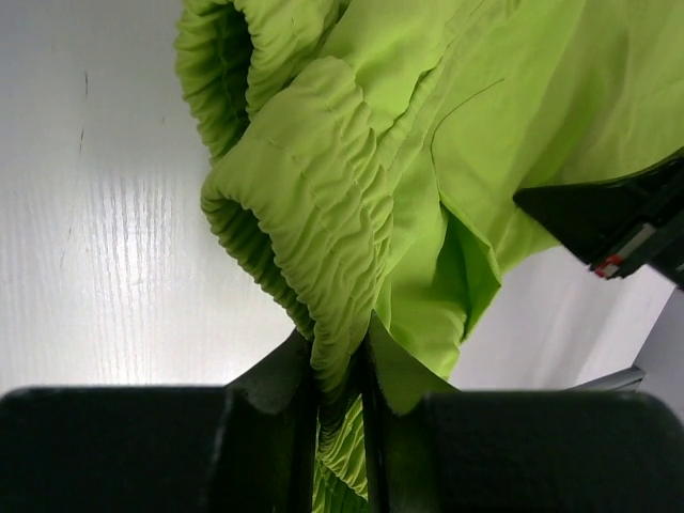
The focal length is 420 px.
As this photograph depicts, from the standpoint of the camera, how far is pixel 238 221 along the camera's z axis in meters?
0.107

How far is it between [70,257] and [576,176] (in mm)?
392

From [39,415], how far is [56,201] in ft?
0.666

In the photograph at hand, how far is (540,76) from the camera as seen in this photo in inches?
12.29

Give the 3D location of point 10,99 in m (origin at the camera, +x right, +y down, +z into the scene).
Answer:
(-0.140, -0.067, 0.173)

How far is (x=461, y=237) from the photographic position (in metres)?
0.328

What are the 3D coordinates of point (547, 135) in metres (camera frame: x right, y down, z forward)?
(0.171, -0.104, 0.345)

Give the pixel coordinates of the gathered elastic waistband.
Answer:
[310,203]

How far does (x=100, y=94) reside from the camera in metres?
0.187

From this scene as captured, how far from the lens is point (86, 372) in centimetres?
23.9

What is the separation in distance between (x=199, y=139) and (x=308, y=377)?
173mm

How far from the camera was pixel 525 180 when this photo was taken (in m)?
0.352

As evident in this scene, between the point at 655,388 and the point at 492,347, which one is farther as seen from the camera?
the point at 655,388

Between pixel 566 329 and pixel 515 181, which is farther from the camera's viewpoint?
pixel 566 329

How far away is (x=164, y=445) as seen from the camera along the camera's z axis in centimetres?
3.1

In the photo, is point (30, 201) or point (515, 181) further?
point (515, 181)

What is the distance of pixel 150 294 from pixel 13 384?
8.3 centimetres

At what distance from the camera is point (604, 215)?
0.304 metres
